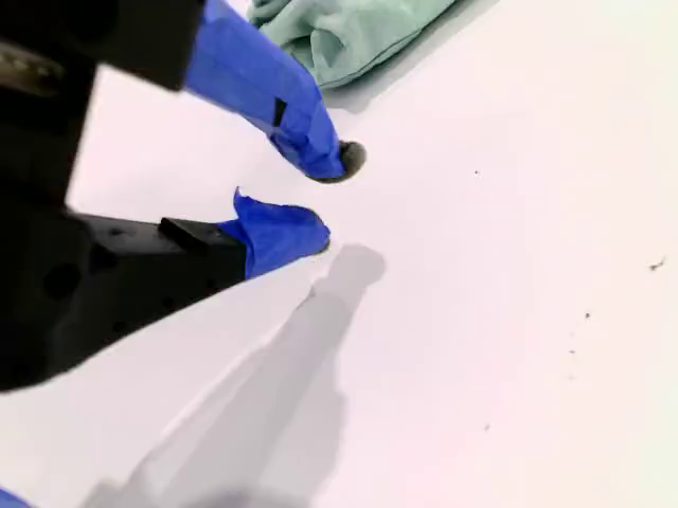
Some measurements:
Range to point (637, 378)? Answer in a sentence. In this image, the depth of point (637, 378) is roughly 10.7 cm.
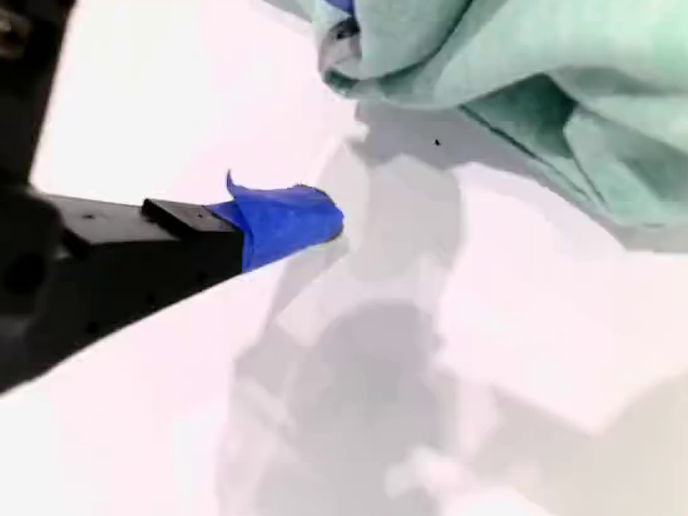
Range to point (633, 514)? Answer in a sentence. In this image, the depth of point (633, 514) is roughly 9.8 cm.
